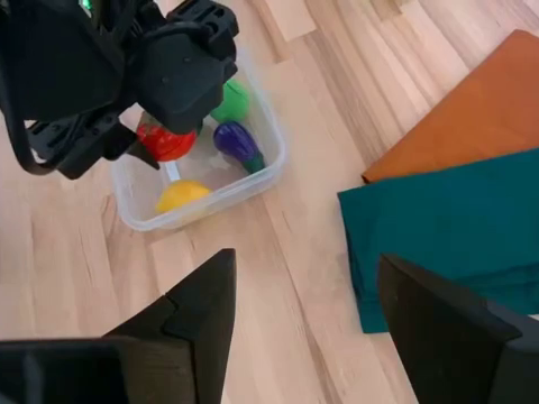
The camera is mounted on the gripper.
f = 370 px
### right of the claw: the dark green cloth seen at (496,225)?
Yes

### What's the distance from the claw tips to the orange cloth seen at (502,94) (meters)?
roughly 0.360 meters

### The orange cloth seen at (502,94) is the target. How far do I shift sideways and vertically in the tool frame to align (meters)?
0.222 meters right and 0.033 meters up.

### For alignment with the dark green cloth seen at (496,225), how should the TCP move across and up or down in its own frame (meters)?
0.188 meters right and 0.071 meters down.

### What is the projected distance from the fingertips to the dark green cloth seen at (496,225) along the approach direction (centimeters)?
19.4 centimeters forward.

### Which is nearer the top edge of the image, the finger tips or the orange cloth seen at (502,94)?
The orange cloth seen at (502,94).

